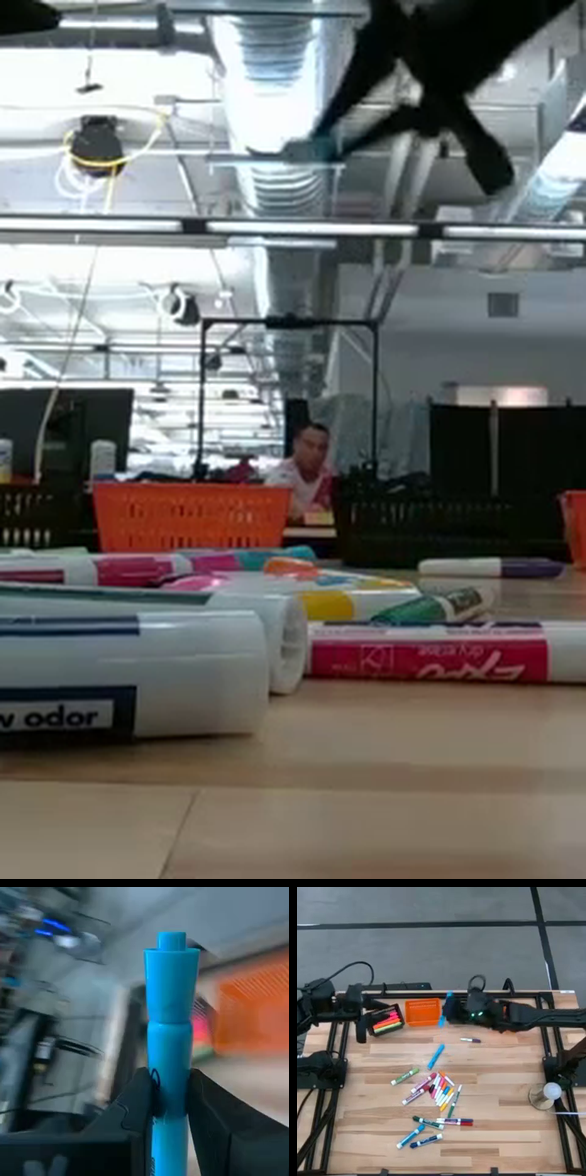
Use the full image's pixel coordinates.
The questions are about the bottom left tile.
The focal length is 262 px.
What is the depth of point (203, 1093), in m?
0.081
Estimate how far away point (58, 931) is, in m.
3.473
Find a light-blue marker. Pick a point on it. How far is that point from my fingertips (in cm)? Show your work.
Where the fingertips would meet: at (168, 1076), depth ≈ 10.9 cm
Light-blue marker: at (172, 1032), depth ≈ 8.5 cm
Forward = object depth - fingertip depth = 8.5 - 10.9 = -2.4 cm
Right of the fingertips ≈ -0.1 cm
Down from the fingertips ≈ -1.9 cm
Straight-line distance = √(forward² + right² + down²) = √((-2.4)² + (-0.1)² + (-1.9)²) = 3.1 cm
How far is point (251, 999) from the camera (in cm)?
40.6
